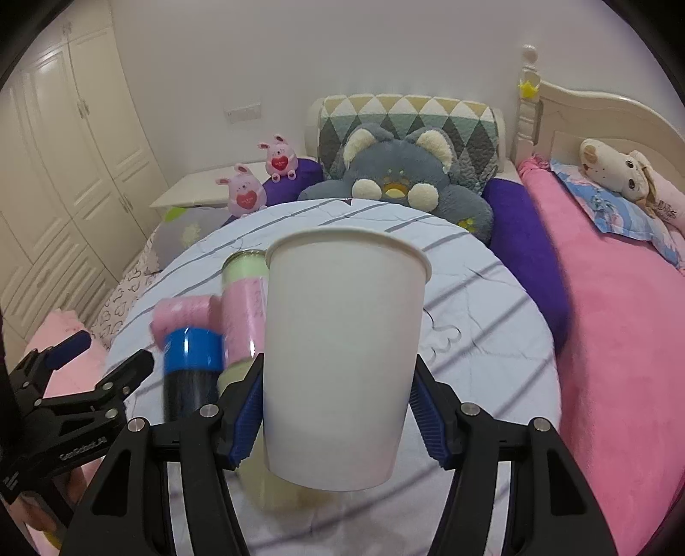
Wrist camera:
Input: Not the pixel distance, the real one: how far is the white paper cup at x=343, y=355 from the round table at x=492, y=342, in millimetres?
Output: About 201 mm, straight-line.
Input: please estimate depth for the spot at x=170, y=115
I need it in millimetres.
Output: Roughly 1106 mm.
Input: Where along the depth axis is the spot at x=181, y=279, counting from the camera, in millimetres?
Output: 343 mm or so.
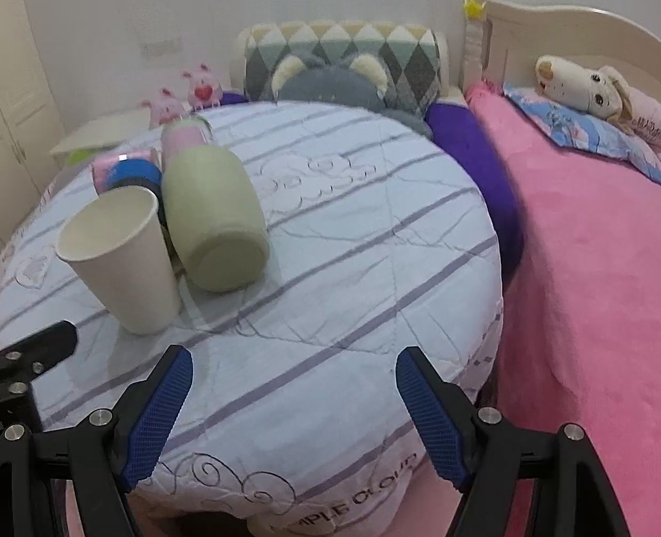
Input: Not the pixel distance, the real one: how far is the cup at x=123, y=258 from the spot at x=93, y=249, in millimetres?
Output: About 52 mm, straight-line.
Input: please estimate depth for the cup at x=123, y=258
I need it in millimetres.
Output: Roughly 150 mm.
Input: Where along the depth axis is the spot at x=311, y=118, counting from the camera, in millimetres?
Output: 441 mm or so.
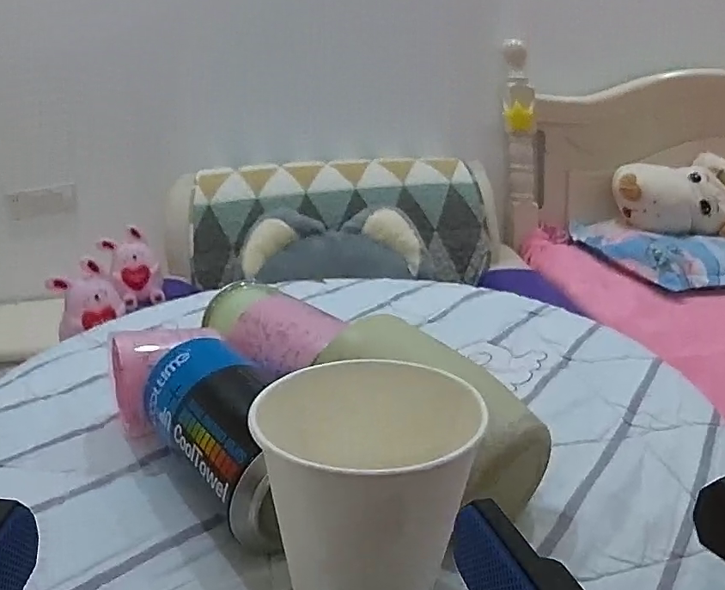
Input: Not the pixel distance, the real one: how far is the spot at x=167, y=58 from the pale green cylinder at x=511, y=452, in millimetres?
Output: About 1295 mm, straight-line.
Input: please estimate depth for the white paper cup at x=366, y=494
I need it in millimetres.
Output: Roughly 129 mm.
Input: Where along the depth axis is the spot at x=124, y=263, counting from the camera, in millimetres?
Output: 930 mm or so.
